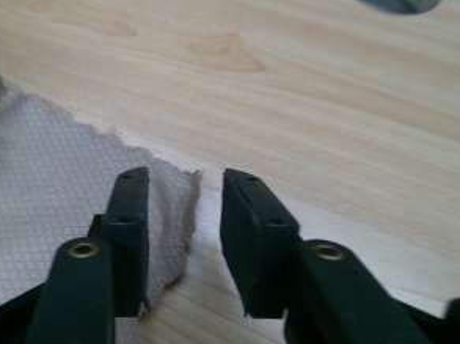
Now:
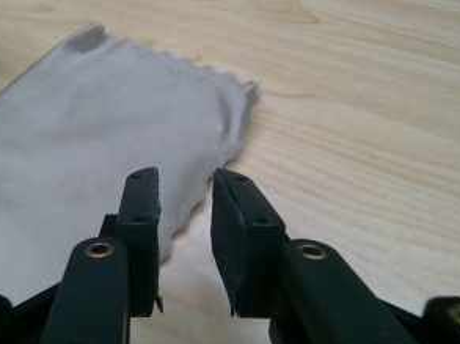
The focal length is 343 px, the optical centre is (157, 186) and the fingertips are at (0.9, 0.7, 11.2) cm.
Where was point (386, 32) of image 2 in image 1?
[345, 84]
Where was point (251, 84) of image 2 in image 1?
[188, 173]
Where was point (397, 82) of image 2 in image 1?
[361, 161]
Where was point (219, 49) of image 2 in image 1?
[140, 114]
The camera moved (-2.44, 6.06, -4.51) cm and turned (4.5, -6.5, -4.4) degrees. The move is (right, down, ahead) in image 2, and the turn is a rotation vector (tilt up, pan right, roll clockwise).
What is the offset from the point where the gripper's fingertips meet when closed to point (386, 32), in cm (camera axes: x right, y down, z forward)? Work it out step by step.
Match in image 1: (345, 84)
Lens distortion: small
Without the rotation = (345, 84) rotated by (-4.5, 6.5, 4.4) degrees = (402, 123)
Disparity in y = 123 - 32 = 91 px
Pixels from centre = 123 - 186 = -63 px
Depth = (focal length * move down - pixels from centre * move ahead) / disparity = (343 * 6.06 - (-63) * (-4.51)) / 91 = (2078.58 - 284.13) / 91 = 1794.45 / 91 = 19.7 cm
Right of the camera ≈ 13.3 cm
Down from the camera ≈ -9.0 cm
From the fingertips = (right, down, depth) - fingertips = (13.3, -9.0, 19.7) - (0.9, 0.7, 11.2) = (12.4, -9.7, 8.5) cm
Between the fingers? no
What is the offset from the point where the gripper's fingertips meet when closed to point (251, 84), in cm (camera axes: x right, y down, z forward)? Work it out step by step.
Match in image 1: (188, 173)
Lens distortion: small
Without the rotation = (188, 173) rotated by (-4.5, 6.5, 4.4) degrees = (228, 204)
Disparity in y = 204 - 84 = 120 px
Pixels from centre = 204 - 186 = 18 px
Depth = (focal length * move down - pixels from centre * move ahead) / disparity = (343 * 6.06 - 18 * (-4.51)) / 120 = (2078.58 - (-81.18)) / 120 = 2159.76 / 120 = 18.0 cm
Right of the camera = (x - centre x) * depth / focal length = (251 - 157) * 18.0 / 343 = 4.9 cm
Down from the camera = (y - centre y) * depth / focal length = (84 - 186) * 18.0 / 343 = -5.4 cm
From the fingertips = (right, down, depth) - fingertips = (4.9, -5.4, 18.0) - (0.9, 0.7, 11.2) = (4.0, -6.1, 6.8) cm
Between the fingers? no
